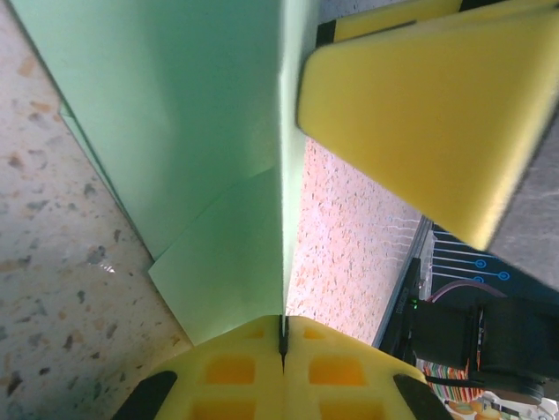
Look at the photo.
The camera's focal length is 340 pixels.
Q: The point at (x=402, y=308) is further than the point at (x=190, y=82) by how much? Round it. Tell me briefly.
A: Approximately 29 cm.
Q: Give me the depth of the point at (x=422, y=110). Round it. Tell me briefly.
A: Around 5 cm.
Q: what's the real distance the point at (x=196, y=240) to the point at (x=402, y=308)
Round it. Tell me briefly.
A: Estimated: 33 cm.
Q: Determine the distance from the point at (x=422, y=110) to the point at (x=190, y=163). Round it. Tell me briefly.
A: About 5 cm.
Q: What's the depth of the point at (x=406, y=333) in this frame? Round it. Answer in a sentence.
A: I'd estimate 36 cm.
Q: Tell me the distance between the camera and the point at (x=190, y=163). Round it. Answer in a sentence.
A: I'd say 8 cm.
